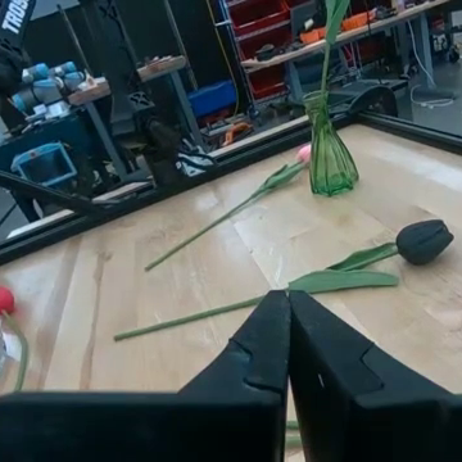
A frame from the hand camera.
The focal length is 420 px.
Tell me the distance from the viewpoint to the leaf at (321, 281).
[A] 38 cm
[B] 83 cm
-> [A]
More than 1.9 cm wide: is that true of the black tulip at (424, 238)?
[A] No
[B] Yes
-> [B]
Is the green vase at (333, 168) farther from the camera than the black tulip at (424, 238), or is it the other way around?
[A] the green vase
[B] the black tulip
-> [A]
